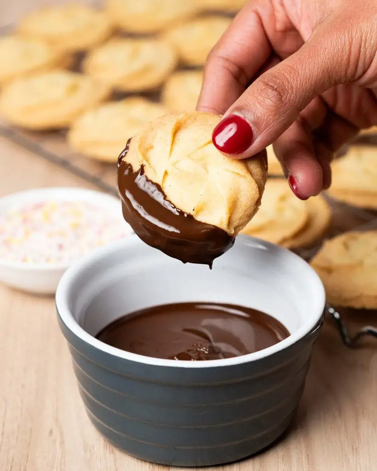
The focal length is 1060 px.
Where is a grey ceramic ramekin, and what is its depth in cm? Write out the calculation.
Location: (190, 388)
Opposite edges: (69, 347), (309, 354)
Size in pixels = sqrt((309 - 69)^2 + (354 - 347)^2) = 240 px
Actual size: about 8.0 cm
Distance from the camera = focal length * actual size / size in pixels = 1060 * 8.0 / 240 = 35.3 cm
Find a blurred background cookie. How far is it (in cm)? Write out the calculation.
Location: (111, 127)
Opposite edges: (72, 147), (159, 103)
Size in pixels = sqrt((159 - 72)^2 + (147 - 103)^2) = 97 px
Actual size: about 5.2 cm
Distance from the camera = focal length * actual size / size in pixels = 1060 * 5.2 / 97 = 56.8 cm
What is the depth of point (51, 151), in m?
0.61
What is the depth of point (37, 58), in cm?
67.4
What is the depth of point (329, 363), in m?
0.42
